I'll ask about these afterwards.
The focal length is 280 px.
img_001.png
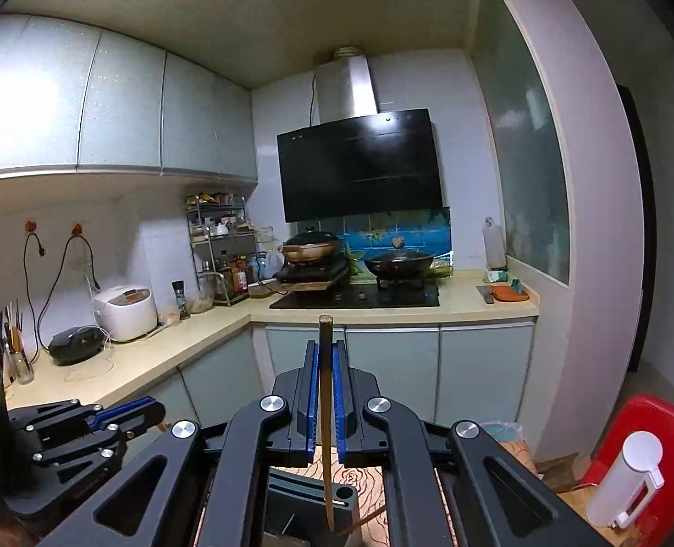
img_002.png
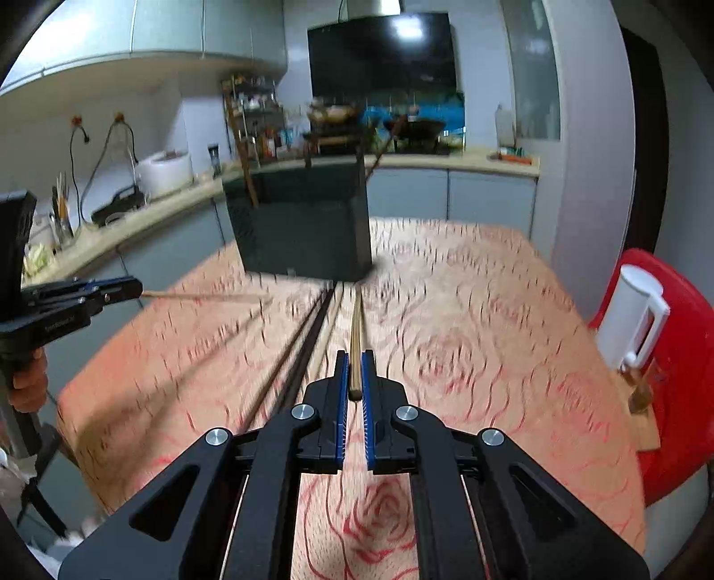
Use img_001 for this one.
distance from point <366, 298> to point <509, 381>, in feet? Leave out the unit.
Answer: 2.4
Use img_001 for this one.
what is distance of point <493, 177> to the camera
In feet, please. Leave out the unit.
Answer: 4.2
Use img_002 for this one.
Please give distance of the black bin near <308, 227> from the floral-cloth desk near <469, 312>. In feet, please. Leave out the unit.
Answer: 0.8
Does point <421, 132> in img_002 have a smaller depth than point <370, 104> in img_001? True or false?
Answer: True
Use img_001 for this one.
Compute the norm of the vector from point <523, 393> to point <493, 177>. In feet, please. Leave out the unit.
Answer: 3.5
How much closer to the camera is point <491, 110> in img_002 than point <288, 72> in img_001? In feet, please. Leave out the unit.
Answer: 0.8
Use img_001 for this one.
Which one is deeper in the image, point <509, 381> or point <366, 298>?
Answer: point <366, 298>
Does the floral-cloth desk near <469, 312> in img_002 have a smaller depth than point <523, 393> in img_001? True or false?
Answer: True
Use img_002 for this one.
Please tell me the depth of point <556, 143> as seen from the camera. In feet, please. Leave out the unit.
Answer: 2.1
